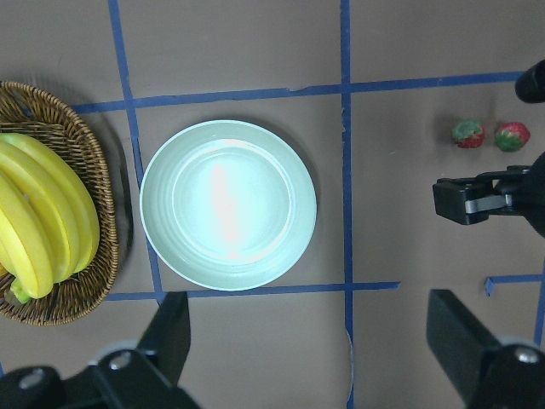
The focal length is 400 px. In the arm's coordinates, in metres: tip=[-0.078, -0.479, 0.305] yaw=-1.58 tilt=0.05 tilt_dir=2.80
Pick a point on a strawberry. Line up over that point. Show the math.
Strawberry: at (468, 132)
Where the gripper would land: (299, 173)
Offset right in the picture: about 0.177 m
Offset up in the picture: about 0.042 m
Picture right, in the arm's axes = (cos(yaw), sin(yaw)) = (cos(-1.58), sin(-1.58)) = (-0.009, -1.000)
Picture up, in the arm's axes = (-sin(yaw), cos(yaw)) = (1.000, -0.009)
Move = offset right * picture right + offset up * picture up = 0.177 * (-0.009, -1.000) + 0.042 * (1.000, -0.009) = (0.040, -0.177) m
Target = tip + move = (-0.078, -0.479) + (0.040, -0.177) = (-0.038, -0.656) m
Distance to move = sqrt(0.040^2 + (-0.177)^2) = 0.181 m
Lined up before the move (within 0.02 m)? 0.181 >= 0.02, so no
